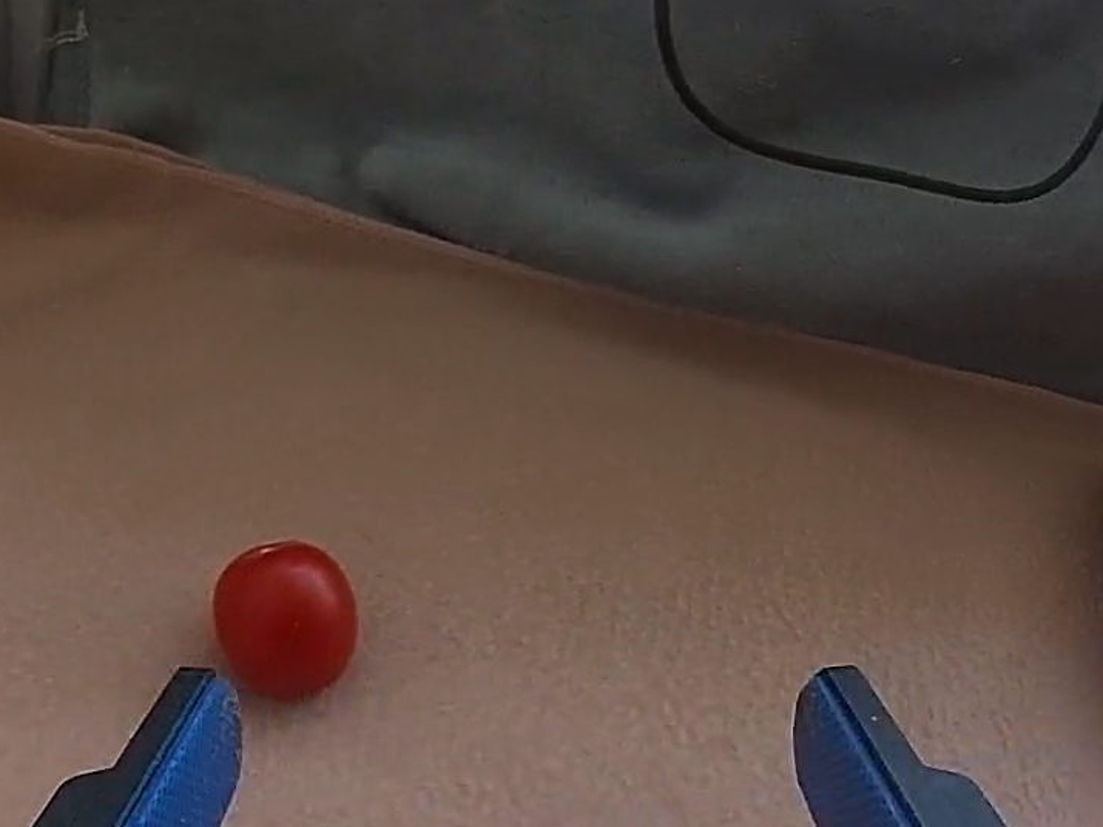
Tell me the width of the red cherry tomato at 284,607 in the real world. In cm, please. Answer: 2.9 cm.
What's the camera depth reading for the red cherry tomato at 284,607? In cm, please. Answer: 18.3 cm.
